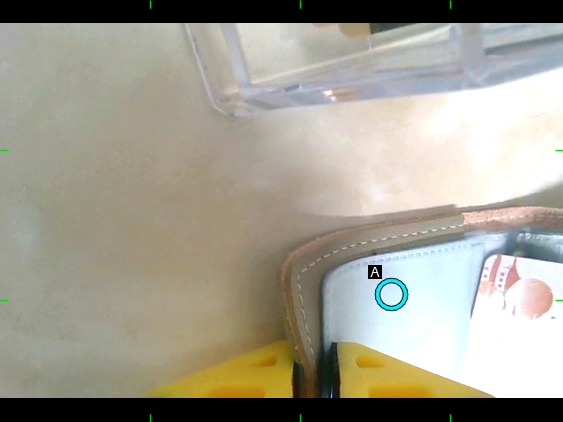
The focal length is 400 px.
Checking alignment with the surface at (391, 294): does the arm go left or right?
right
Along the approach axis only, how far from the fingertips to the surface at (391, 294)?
approx. 1.3 centimeters
